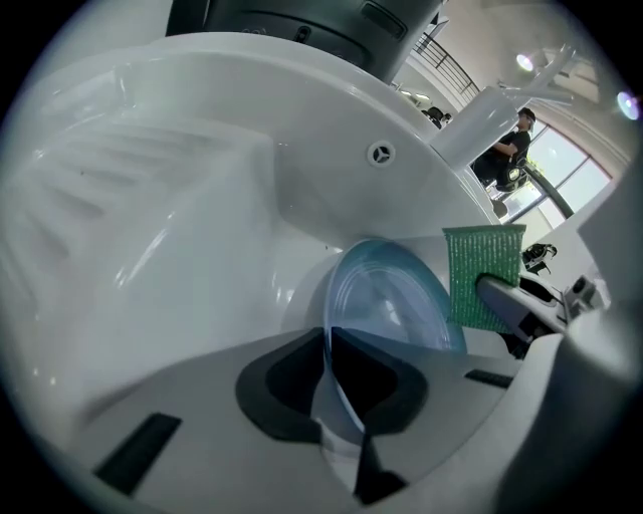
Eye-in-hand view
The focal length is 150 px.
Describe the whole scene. Black gripper fingers are at a round, bluish, see-through dish in a glossy white sink with a ridged side and a small round overflow hole. To the right, another gripper has a green textured scrubber, and a white tap rises beside the basin. In the background, a person in dark clothes and a cap is near large windows, and a dark machine stands behind the sink.
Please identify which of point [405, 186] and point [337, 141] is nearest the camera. point [337, 141]
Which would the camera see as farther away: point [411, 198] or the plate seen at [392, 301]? the plate seen at [392, 301]
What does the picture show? A wrist camera view of a gripper working inside a white sink, with a round translucent dish and a green scrubber nearby.
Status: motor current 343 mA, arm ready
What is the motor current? The motor current is 343 mA.
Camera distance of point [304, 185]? 5.8 inches
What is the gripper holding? The rim of a clear bluish dish.
